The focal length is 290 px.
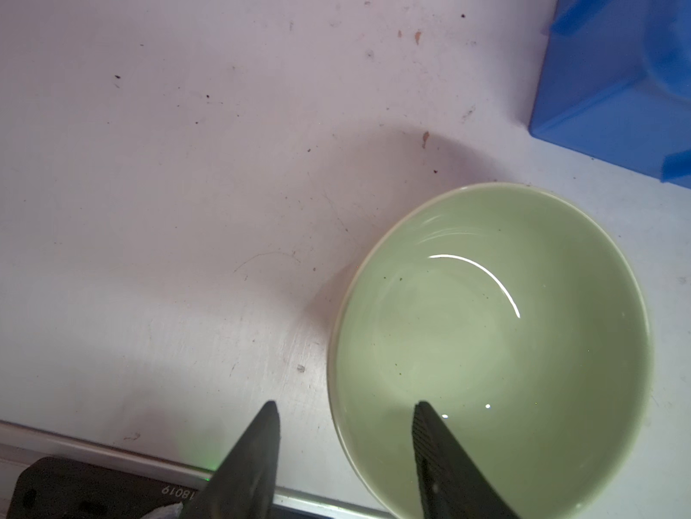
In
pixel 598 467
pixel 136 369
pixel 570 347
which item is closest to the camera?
pixel 598 467

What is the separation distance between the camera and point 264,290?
0.624ft

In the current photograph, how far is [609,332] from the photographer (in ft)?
0.483

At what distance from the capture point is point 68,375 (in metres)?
0.183

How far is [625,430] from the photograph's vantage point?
0.140m

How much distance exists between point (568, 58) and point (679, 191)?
0.447 feet

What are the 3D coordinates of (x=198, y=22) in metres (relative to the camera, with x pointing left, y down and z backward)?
(0.093, -0.140, -0.181)

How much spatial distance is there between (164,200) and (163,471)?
0.161m

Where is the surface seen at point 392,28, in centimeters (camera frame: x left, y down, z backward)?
(-3.1, -14.3, -19.0)

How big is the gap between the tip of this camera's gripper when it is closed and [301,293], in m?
0.105

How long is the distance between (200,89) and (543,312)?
0.250m

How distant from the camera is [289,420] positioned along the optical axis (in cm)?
19.5

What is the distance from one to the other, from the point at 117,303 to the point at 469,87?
0.869 ft

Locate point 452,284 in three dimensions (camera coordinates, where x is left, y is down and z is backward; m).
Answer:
(-0.071, 0.016, -0.194)

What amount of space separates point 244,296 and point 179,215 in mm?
63

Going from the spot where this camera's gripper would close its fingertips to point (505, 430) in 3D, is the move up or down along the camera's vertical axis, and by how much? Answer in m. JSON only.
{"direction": "down", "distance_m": 0.049}

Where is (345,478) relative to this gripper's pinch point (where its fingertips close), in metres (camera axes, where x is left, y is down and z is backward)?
(0.000, 0.089, -0.105)

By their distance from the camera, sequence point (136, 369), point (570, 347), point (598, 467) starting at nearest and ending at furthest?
point (598, 467), point (570, 347), point (136, 369)

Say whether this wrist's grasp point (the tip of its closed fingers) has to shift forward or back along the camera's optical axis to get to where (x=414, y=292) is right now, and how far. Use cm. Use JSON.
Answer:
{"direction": "forward", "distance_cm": 9.8}

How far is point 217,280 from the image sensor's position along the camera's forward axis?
0.188 meters

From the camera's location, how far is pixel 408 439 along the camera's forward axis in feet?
0.566

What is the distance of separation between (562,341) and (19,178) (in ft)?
1.105

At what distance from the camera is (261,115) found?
0.609 feet

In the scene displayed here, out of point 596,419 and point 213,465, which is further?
point 213,465

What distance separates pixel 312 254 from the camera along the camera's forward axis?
0.191 metres

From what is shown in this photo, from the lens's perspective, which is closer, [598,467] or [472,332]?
[598,467]

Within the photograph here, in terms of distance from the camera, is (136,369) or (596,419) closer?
(596,419)
